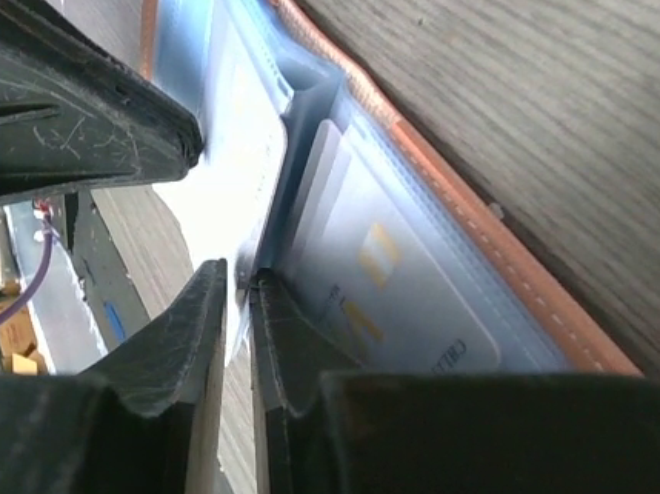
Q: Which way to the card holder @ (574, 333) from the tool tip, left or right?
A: Right
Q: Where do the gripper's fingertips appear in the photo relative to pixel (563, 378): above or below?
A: Above
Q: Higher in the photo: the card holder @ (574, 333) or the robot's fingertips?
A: The robot's fingertips
